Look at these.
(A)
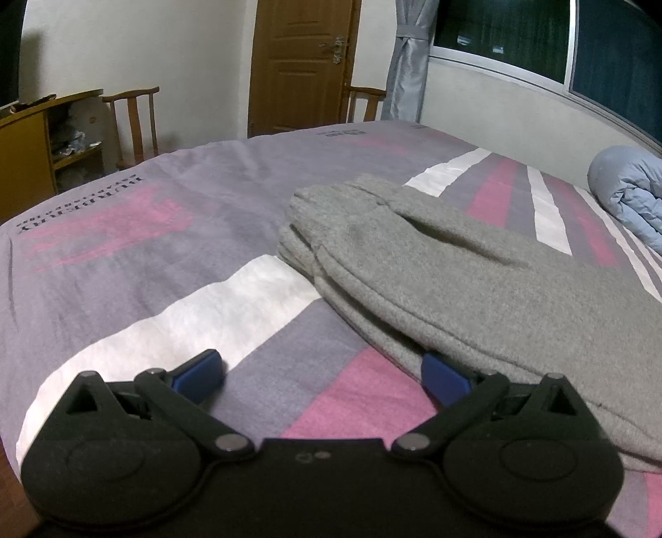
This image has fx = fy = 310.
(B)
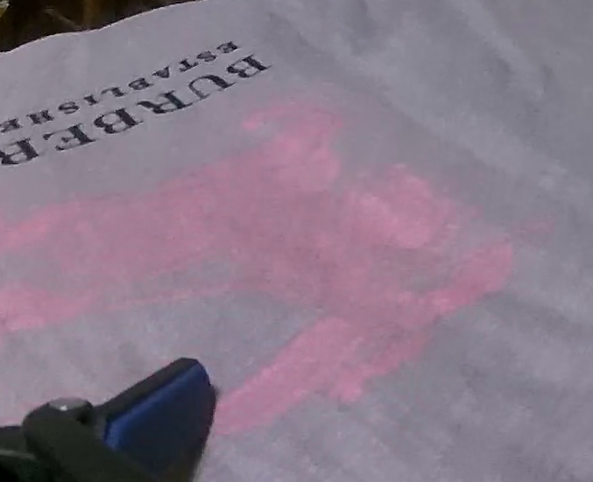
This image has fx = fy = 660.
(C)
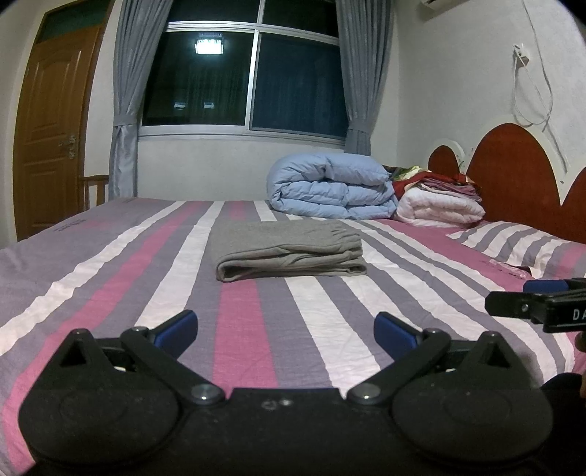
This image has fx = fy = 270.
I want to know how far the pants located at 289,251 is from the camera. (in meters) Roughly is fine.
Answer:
0.46 meters
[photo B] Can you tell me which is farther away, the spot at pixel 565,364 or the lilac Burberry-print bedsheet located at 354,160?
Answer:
The lilac Burberry-print bedsheet located at 354,160
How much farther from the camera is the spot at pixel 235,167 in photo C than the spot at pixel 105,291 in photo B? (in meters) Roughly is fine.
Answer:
1.63 meters
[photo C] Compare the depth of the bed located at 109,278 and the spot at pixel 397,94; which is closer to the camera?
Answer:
The bed located at 109,278
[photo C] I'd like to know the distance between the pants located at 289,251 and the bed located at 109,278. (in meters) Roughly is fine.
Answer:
0.32 meters
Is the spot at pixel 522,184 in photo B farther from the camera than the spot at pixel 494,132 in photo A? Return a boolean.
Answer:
False
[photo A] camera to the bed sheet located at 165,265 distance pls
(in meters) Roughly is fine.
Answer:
0.20 meters
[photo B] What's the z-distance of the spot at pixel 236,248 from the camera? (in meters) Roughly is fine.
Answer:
0.21 meters
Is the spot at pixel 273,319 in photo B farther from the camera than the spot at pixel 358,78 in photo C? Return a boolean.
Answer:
False
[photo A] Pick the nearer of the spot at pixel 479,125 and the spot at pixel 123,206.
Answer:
The spot at pixel 123,206
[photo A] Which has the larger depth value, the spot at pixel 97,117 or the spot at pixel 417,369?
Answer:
The spot at pixel 97,117
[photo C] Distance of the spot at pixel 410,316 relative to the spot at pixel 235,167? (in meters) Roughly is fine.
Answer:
1.70 meters
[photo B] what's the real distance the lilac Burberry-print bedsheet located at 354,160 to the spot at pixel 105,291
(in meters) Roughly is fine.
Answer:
0.11 meters
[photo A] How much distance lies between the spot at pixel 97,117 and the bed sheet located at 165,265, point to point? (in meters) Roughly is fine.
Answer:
1.63 meters
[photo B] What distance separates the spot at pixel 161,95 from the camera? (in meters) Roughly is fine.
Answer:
0.27 meters
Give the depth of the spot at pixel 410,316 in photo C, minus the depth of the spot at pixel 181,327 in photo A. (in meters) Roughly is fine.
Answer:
0.20 meters
